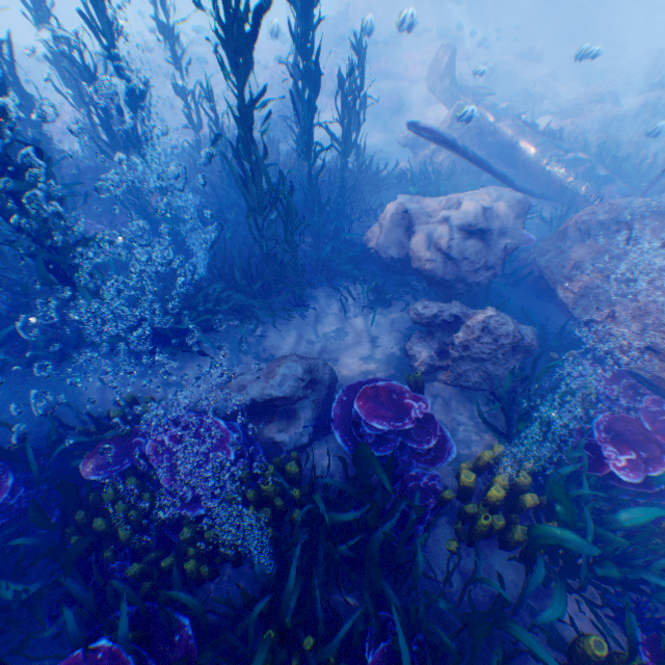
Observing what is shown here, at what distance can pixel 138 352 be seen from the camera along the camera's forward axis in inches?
249

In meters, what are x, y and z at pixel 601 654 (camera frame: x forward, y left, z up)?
(2.93, -2.36, -2.83)

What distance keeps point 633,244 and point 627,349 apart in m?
2.39

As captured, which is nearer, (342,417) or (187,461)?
(187,461)

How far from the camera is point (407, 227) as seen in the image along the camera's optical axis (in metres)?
7.50

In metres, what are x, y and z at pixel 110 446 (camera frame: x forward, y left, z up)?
(4.75, 3.17, -1.63)

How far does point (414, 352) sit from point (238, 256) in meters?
4.25

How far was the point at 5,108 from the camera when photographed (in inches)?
140

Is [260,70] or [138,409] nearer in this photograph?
[138,409]

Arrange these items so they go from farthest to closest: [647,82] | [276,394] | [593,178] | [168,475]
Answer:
1. [647,82]
2. [593,178]
3. [276,394]
4. [168,475]

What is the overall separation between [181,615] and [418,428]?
3524mm

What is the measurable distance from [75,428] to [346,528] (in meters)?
4.41

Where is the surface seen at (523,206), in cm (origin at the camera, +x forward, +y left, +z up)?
(696, -399, 264)

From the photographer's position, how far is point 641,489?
4359 mm

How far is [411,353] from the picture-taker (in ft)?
20.7

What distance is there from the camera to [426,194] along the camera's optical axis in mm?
10039

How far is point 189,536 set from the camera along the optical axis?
401 centimetres

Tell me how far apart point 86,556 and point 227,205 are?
8.30 meters

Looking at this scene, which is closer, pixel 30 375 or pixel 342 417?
pixel 342 417

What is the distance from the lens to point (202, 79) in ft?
69.2

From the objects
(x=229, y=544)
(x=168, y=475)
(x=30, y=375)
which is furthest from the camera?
(x=30, y=375)

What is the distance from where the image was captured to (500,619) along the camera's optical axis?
10.7 feet

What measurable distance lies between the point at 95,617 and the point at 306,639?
248cm
